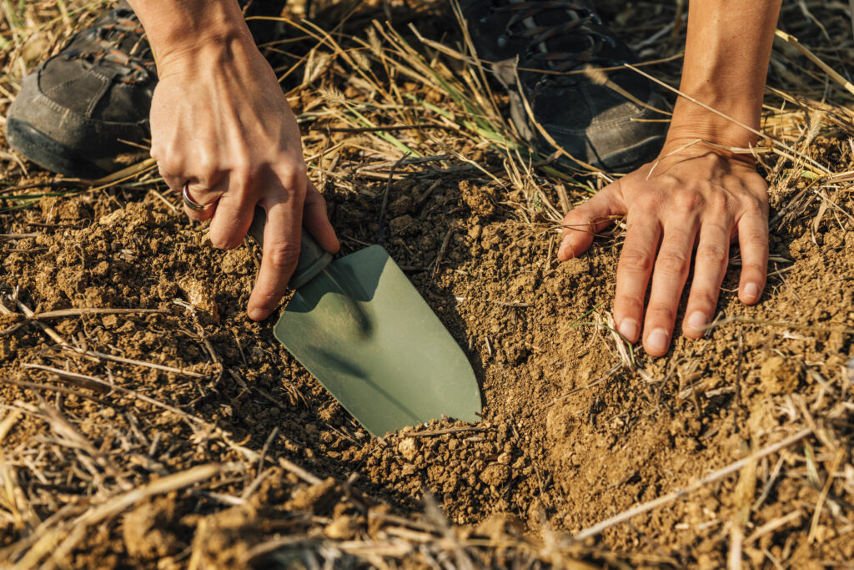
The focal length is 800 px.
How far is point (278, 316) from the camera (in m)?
0.427
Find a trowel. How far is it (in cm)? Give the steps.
Position in the image: (372, 339)
Edge pixels: (253, 224), (476, 421)
Apparent size = sqrt((476 - 253)^2 + (421 - 224)^2) = 298 px
True size ≈ 15.5 cm
Distance from the camera = focal length * true size / apparent size = 800 * 15.5 / 298 = 41.6 cm
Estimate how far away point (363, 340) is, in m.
0.425
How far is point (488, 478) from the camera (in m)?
0.374
